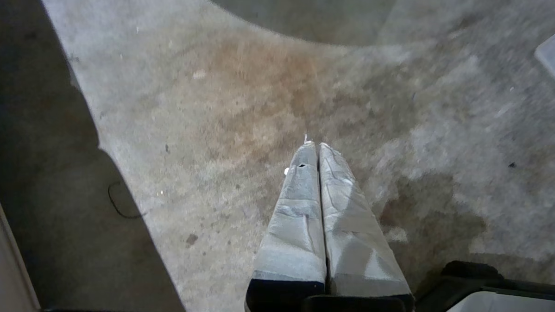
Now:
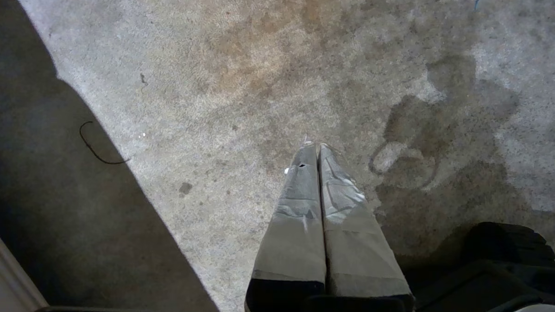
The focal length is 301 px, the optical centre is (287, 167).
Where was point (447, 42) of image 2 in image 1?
[397, 123]
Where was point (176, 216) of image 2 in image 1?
[180, 266]
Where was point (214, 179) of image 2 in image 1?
[218, 231]
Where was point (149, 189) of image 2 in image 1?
[159, 240]
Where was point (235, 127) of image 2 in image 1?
[238, 186]
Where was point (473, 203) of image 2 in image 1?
[439, 248]
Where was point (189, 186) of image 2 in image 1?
[195, 237]
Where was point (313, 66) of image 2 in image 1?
[300, 140]
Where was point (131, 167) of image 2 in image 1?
[146, 221]
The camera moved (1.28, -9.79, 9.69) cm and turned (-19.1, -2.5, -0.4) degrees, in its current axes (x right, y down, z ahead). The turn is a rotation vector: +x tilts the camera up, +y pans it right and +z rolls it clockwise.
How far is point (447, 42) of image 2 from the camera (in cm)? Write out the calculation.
Same point in image 1: (397, 123)
Lens distortion: small
Without the rotation = (397, 123) rotated by (19.1, 2.5, 0.4) degrees = (427, 10)
Shift in y = 10 − 42 = -32 px
Pixels from centre = 10 − 167 = -157 px
Depth = (focal length × move down − pixels from centre × move ahead) / shift = (301 × (-9.79) − (-157) × 9.69) / (-32) = (-2946.79 − (-1521.33)) / (-32) = -1425.46 / (-32) = 44.5 cm
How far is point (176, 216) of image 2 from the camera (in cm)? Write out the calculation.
Same point in image 1: (180, 266)
Lens distortion: small
Without the rotation = (180, 266) rotated by (19.1, 2.5, 0.4) degrees = (199, 161)
Shift in y = 161 − 216 = -55 px
Pixels from centre = 161 − 167 = -6 px
Depth = (focal length × move down − pixels from centre × move ahead) / shift = (301 × (-9.79) − (-6) × 9.69) / (-55) = (-2946.79 − (-58.14)) / (-55) = -2888.65 / (-55) = 52.5 cm
